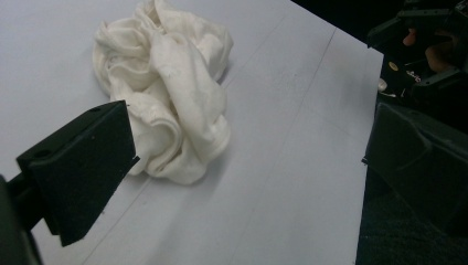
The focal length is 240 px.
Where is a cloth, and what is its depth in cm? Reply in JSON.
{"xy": [166, 94], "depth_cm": 20.1}
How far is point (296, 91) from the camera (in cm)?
33.1
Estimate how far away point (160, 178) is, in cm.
21.0
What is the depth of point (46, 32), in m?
0.256
